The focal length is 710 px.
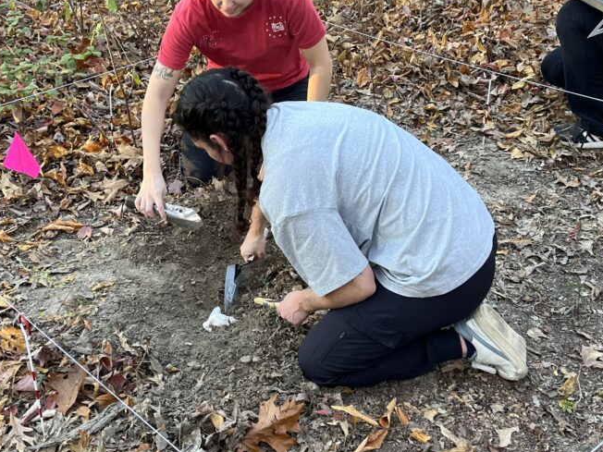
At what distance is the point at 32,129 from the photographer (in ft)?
14.2

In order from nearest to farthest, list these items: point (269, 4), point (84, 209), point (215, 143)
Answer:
point (215, 143), point (269, 4), point (84, 209)

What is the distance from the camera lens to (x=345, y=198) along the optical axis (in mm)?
2276

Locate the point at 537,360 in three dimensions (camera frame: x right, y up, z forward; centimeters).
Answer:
(94, -54, 289)

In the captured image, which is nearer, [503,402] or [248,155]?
[248,155]

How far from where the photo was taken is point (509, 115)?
4.49m

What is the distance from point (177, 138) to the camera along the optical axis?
4309mm

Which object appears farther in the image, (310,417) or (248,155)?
(310,417)

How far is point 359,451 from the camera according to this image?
2.54m

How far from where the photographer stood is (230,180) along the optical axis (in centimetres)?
279

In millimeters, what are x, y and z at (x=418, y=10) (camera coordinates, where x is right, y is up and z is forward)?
(905, 1671, 5517)

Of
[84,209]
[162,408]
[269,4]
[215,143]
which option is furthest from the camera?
[84,209]

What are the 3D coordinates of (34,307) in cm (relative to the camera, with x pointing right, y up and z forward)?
(-118, -36, 314)

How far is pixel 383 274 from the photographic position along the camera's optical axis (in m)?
2.50

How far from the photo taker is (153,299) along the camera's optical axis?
3.19m

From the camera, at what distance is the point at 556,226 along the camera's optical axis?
11.8ft

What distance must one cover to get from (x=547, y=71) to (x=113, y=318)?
3.04 m

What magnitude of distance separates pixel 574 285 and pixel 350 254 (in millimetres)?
1469

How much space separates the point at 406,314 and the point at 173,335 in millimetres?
1043

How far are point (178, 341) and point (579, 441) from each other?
5.18 feet

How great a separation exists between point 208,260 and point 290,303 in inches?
40.1

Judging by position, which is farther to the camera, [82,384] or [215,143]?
[82,384]

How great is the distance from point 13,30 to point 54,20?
0.36 m
